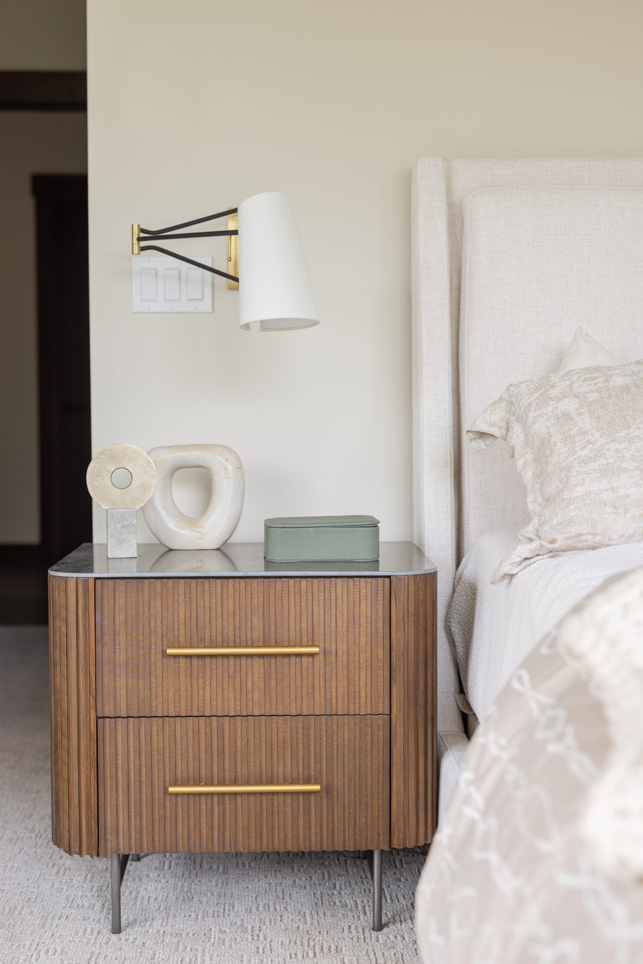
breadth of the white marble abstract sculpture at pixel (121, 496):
0.11 m
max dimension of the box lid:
0.20 m
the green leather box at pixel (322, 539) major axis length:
0.20 m
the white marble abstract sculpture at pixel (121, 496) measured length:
0.21 m
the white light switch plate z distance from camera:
2.30 m
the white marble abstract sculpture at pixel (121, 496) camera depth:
2.01 m
